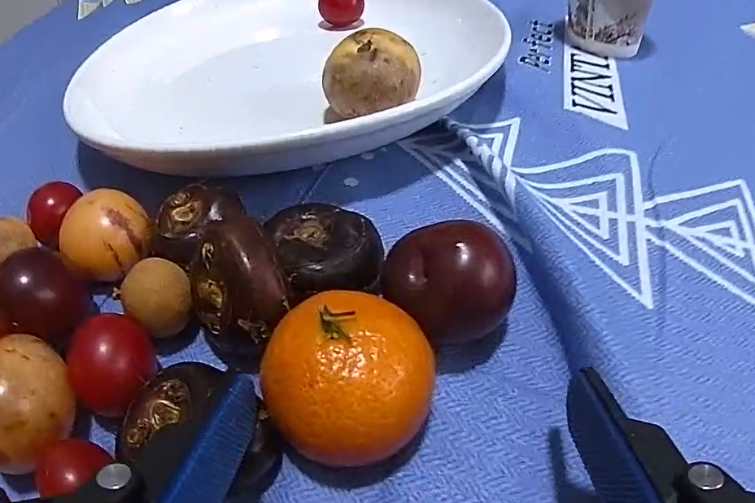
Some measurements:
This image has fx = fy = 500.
To put the white dish at (x=208, y=87) dead centre, is aiming the camera a bit more to the right the correct fix? No
After spinning the image a half circle, would the white dish at (x=208, y=87) lie left or right of centre? Right
